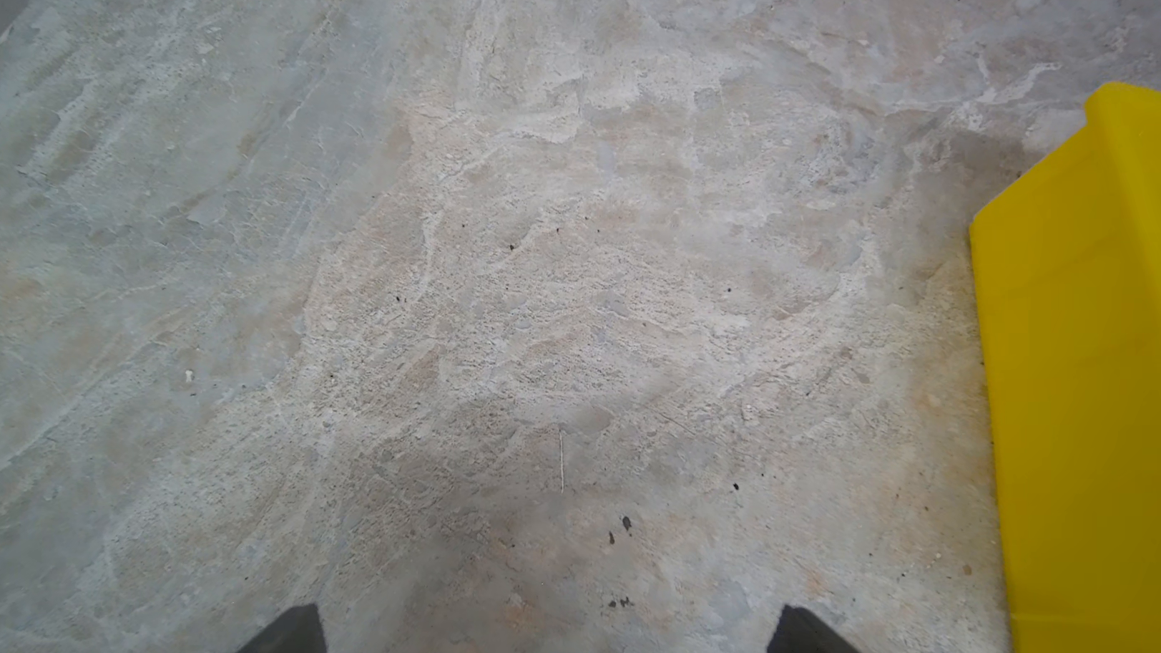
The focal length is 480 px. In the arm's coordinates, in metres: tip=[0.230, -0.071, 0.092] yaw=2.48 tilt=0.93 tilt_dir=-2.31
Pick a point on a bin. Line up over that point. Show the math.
Bin: at (1116, 242)
Going straight down, the gripper lands at: (525, 610)
Gap right in the image ≈ 0.220 m
Gap up in the image ≈ 0.116 m
Image right, in the arm's axes = (cos(yaw), sin(yaw)) = (cos(2.48), sin(2.48)) = (-0.789, 0.614)
Image up, in the arm's axes = (-sin(yaw), cos(yaw)) = (-0.614, -0.789)
Move = gap right × image right + gap up × image up = 0.220 × (-0.789, 0.614) + 0.116 × (-0.614, -0.789) = (-0.245, 0.044) m
New position = tip + move = (0.230, -0.071) + (-0.245, 0.044) = (-0.015, -0.027) m
Distance to move = √((-0.245)² + 0.044²) = 0.249 m
Already lined up (within 0.02 m)? 0.249 ≥ 0.02, so no
